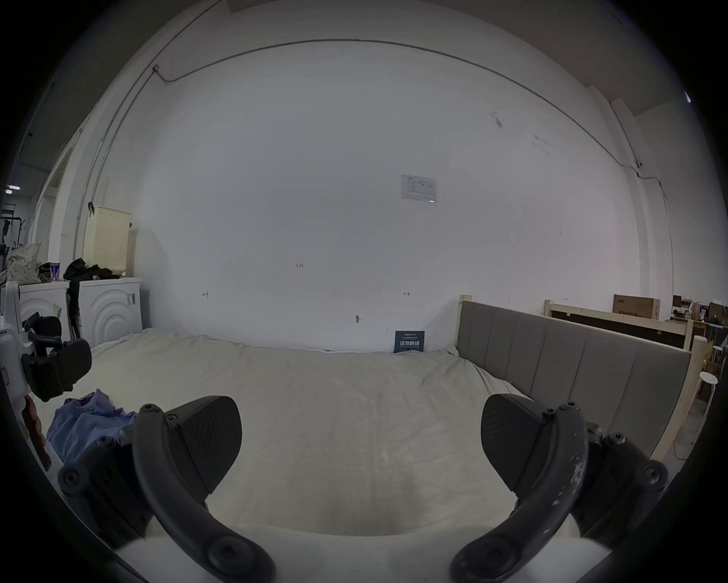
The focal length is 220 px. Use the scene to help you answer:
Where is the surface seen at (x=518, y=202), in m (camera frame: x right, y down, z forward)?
(1.130, -0.658, 1.228)

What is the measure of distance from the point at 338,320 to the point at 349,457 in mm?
842

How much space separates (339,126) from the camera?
3.688 ft

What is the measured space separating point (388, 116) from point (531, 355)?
1563mm

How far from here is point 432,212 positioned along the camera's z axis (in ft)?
3.924

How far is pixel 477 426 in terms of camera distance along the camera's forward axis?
0.465 meters

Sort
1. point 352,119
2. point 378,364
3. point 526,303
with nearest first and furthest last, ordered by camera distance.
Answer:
point 378,364
point 352,119
point 526,303

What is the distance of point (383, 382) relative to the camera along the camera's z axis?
774 mm

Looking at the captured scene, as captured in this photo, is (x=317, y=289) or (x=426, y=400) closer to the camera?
(x=426, y=400)

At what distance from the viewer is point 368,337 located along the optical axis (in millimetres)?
1213

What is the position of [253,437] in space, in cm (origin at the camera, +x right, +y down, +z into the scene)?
(-27.4, 35.6, 40.5)

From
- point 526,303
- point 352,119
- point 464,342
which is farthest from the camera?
point 526,303

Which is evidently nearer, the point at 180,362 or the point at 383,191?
the point at 180,362

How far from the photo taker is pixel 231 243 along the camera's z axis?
1.133 meters

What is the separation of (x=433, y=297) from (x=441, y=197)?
62.1 centimetres

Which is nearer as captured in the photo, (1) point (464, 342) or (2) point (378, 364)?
(2) point (378, 364)

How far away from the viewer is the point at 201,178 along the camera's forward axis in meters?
1.082

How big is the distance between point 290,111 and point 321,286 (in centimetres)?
125.9

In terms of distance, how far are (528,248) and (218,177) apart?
222.2 cm

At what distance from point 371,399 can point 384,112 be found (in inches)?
64.91

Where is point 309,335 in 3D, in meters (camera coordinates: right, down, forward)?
(-0.312, 0.249, 1.190)

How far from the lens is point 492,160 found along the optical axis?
3.933ft

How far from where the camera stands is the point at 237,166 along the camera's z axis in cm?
109.8
